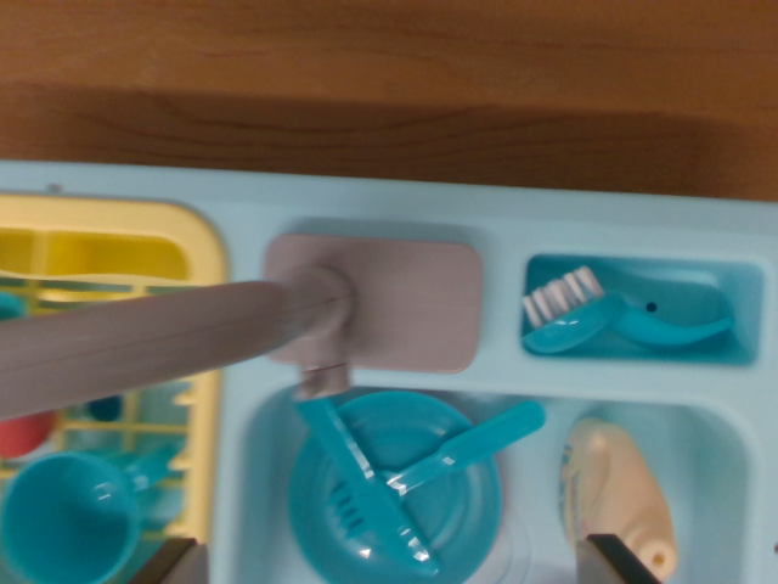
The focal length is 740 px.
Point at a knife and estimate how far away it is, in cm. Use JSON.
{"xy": [358, 486], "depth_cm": 34.2}
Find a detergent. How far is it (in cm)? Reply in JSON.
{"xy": [614, 486], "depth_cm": 28.2}
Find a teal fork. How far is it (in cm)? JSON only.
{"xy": [474, 443], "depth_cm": 33.9}
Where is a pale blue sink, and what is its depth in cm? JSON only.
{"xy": [261, 475], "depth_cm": 32.6}
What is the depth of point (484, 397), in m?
0.351
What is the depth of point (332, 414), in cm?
33.8
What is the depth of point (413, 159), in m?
0.387
